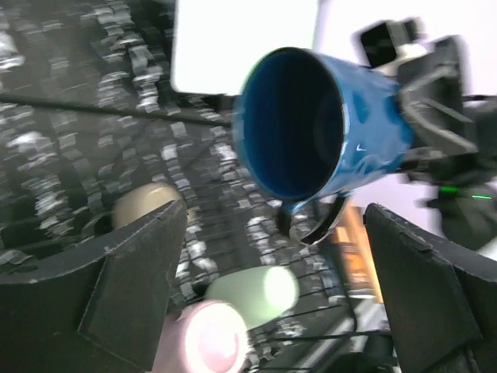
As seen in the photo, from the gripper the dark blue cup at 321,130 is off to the right.
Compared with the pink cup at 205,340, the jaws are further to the right in the image.
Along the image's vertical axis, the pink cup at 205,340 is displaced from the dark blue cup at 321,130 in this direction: down.
